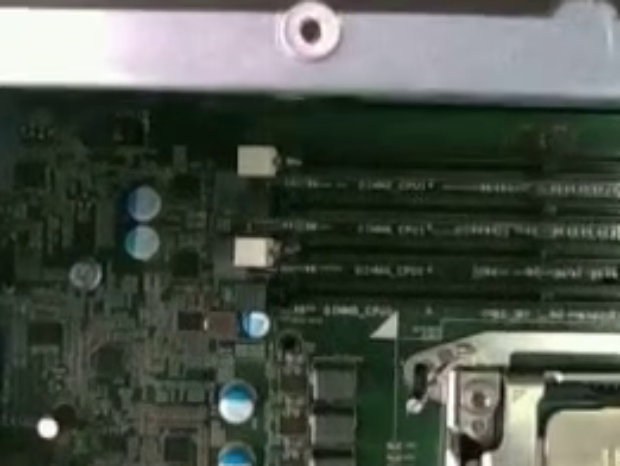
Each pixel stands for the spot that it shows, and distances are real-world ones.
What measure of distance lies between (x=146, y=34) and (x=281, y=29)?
0.01m

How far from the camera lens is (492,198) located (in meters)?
0.23

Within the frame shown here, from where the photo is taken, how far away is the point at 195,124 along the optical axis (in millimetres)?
223

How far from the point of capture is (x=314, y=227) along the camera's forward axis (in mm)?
223

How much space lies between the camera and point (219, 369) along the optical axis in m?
0.23

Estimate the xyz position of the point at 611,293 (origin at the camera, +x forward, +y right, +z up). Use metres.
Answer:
(0.228, 0.072, -0.014)

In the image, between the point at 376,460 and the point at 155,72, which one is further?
the point at 376,460

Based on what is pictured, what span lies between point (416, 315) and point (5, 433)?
100 mm

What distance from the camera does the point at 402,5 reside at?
77 millimetres

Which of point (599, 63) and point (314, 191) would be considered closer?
point (599, 63)

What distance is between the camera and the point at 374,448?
230mm

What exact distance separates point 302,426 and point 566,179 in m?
0.09

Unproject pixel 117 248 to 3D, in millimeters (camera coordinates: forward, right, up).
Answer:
(225, -46, -3)

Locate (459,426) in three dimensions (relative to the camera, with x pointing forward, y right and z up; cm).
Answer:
(22.5, 3.5, -4.5)

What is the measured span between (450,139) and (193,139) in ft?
0.20

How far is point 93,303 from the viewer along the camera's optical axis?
22.6cm

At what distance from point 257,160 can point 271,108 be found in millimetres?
16

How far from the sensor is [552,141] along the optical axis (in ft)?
0.74

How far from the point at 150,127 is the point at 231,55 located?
0.493 feet

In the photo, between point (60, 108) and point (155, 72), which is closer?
point (155, 72)

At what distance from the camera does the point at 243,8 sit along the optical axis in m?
0.08
